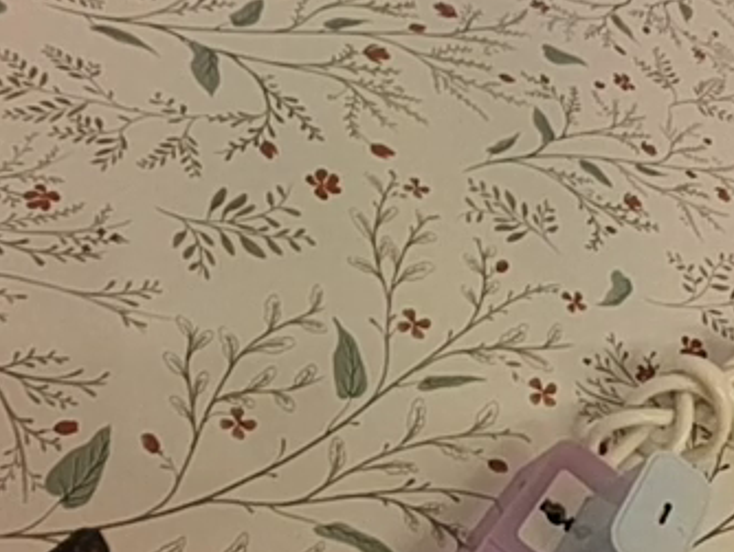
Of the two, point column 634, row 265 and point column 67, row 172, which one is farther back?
Point column 634, row 265
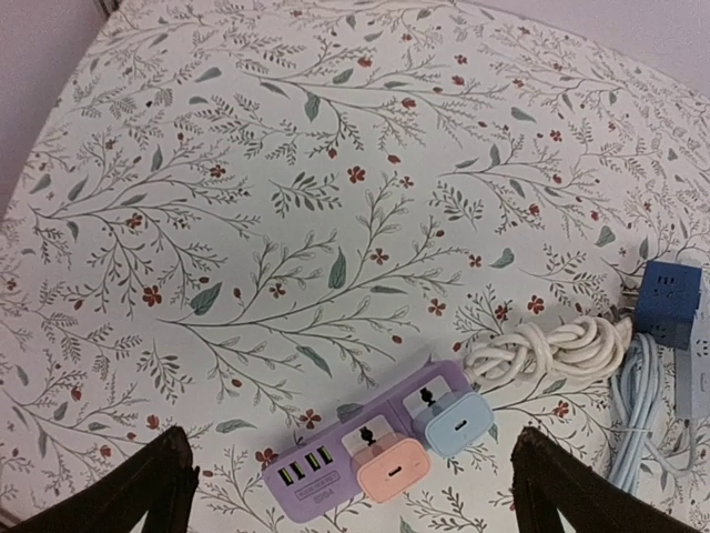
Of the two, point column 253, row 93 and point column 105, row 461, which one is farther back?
Point column 253, row 93
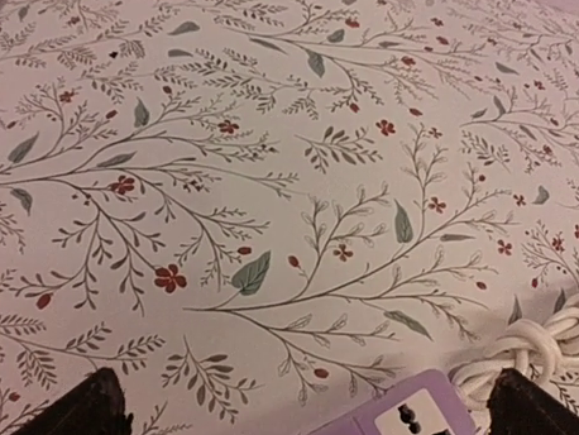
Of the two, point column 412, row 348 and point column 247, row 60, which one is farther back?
Point column 247, row 60
